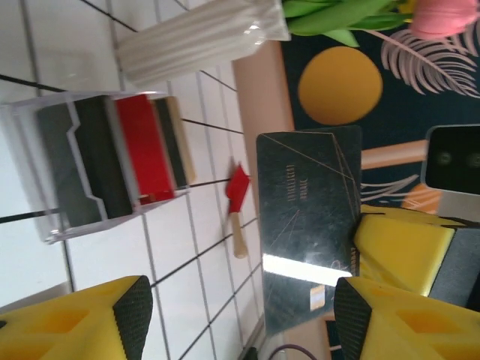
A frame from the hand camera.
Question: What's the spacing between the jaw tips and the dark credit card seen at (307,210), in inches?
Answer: 1.8

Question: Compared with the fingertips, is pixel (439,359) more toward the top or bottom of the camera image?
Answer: bottom

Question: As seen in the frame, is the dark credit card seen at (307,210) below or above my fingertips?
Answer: above

